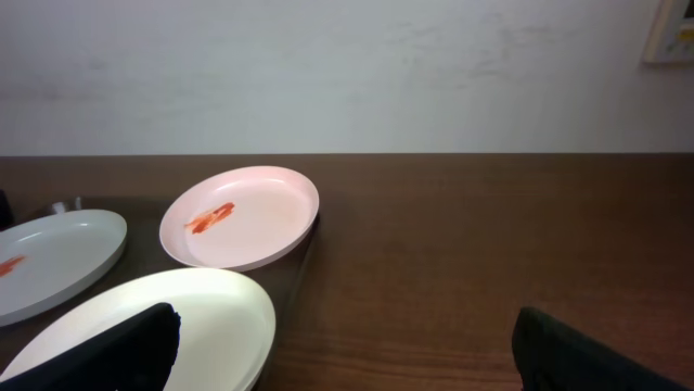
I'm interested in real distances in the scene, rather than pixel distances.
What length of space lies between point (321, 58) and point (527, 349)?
0.541 meters

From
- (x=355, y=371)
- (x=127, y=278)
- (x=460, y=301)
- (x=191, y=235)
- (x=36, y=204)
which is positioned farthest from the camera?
(x=36, y=204)

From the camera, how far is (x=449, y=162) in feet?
1.886

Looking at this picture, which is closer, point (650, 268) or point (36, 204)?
point (650, 268)

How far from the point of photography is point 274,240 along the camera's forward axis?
1.330ft

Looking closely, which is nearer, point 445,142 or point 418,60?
point 418,60

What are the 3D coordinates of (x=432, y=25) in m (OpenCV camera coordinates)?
(0.130, -0.248, 0.515)

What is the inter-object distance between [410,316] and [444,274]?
0.066 metres

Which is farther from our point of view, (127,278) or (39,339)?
(127,278)

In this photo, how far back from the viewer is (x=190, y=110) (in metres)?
0.632

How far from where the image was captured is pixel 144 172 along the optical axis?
61.8 cm

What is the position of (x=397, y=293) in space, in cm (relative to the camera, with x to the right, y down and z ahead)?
(5.0, 9.4, 33.0)

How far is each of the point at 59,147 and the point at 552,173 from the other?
2.987 ft

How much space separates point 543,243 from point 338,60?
390 millimetres

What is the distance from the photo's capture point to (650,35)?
485 millimetres

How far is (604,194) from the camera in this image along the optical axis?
45.9cm

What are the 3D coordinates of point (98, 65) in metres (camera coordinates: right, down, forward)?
(-0.432, -0.225, 0.612)

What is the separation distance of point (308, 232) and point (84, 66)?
1.779 feet

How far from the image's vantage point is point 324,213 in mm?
462

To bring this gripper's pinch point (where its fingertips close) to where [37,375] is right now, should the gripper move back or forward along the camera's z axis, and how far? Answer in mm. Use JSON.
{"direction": "back", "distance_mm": 36}

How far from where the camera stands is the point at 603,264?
13.67 inches

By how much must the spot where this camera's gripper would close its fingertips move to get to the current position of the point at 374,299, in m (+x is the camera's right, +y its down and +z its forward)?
(0.029, 0.063, 0.232)

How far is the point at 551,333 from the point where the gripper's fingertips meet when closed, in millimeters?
50

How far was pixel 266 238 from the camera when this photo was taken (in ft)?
1.344

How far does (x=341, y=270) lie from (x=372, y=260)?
36 mm

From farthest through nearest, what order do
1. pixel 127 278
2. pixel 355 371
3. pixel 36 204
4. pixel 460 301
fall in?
pixel 36 204 → pixel 127 278 → pixel 460 301 → pixel 355 371

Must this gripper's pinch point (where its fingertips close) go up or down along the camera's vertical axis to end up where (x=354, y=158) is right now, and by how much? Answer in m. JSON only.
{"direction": "up", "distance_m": 0.097}
